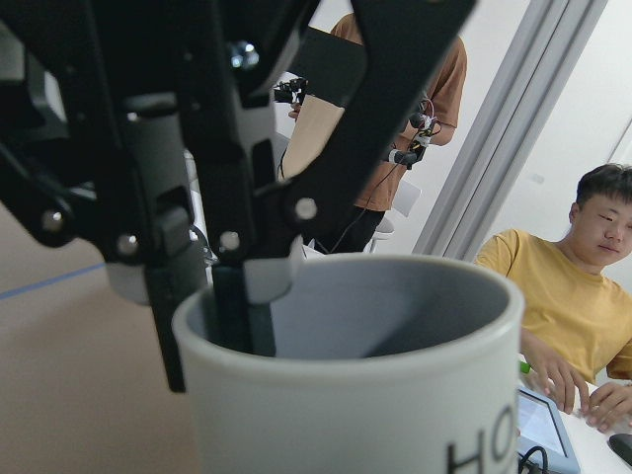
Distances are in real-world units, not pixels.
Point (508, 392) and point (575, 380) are 1.034 m apart.
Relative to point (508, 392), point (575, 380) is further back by 0.861 m.
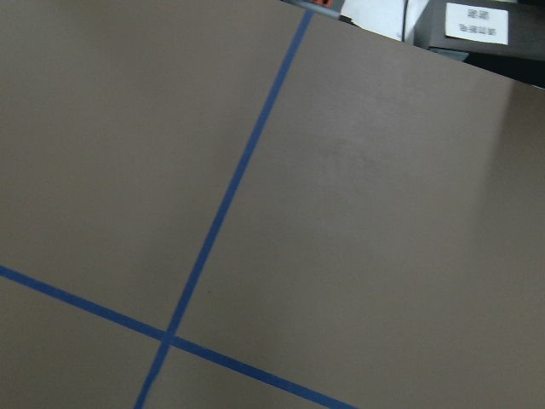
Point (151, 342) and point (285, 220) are 0.184 m apart.
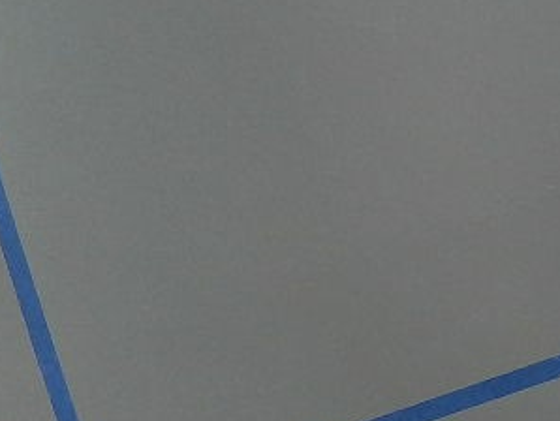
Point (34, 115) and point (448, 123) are 0.205 m apart.
